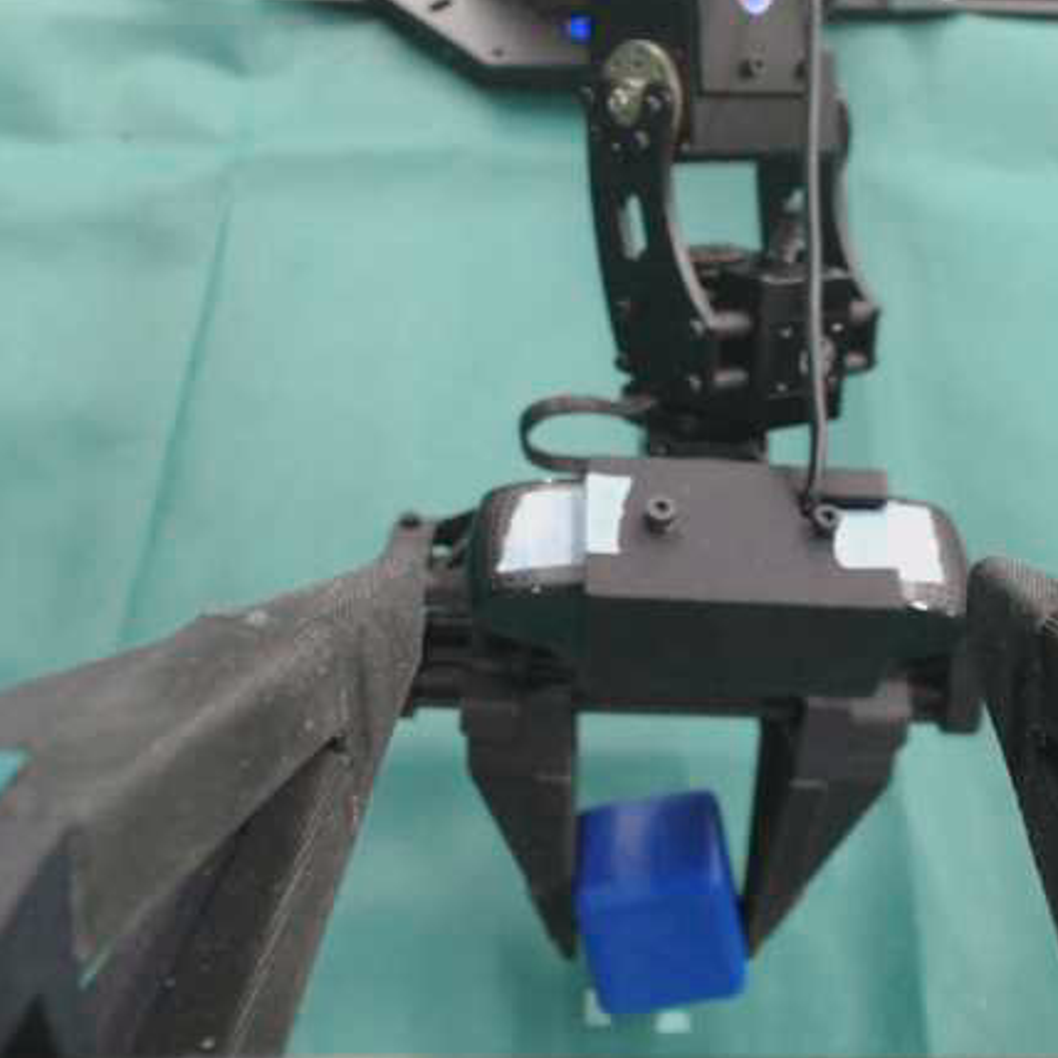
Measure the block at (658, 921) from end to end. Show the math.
Actual size ≈ 5.1 cm
Edges: (640, 800), (672, 1010)
Size in the image = sqrt((672 - 640)^2 + (1010 - 800)^2) = 212 px
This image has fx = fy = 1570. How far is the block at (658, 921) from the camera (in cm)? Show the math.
Distance = focal length * actual size / size in the image = 1570 * 5.1 / 212 = 37.8 cm
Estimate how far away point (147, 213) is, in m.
0.597
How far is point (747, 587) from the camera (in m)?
0.278
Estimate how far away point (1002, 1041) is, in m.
0.419
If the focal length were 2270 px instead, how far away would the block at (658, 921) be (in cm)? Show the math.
Distance = focal length * actual size / size in the image = 2270 * 5.1 / 212 = 54.6 cm
